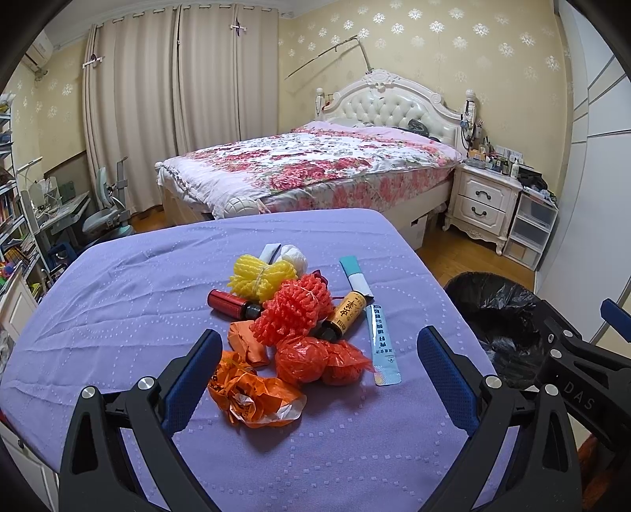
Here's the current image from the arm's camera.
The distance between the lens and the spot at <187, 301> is 0.277 metres.
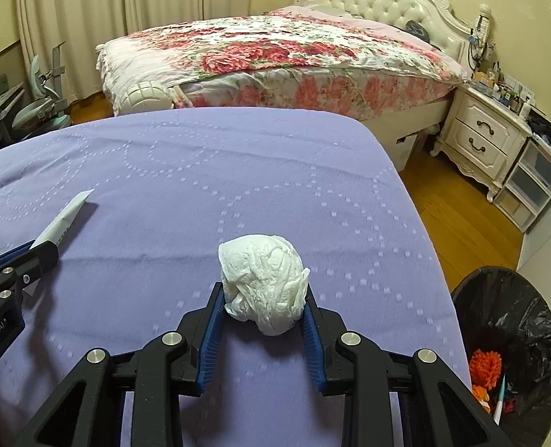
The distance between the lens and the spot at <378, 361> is 0.066 metres.
